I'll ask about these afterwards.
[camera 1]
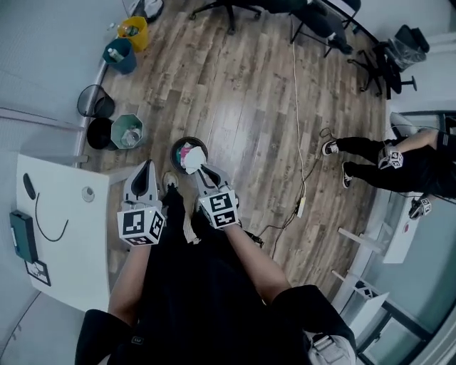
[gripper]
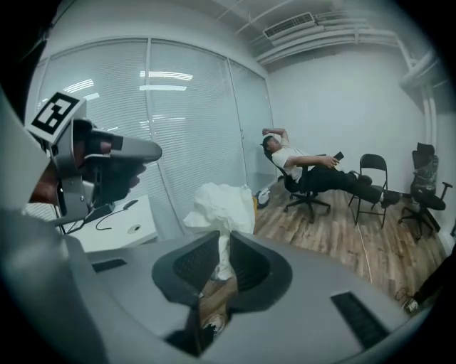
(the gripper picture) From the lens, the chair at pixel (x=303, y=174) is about 1.03 m away.
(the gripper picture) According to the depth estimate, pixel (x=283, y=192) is 1.84 m from the camera.
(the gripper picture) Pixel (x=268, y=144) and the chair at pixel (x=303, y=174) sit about 0.58 m from each other.
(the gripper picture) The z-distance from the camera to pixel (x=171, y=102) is 0.76 m.
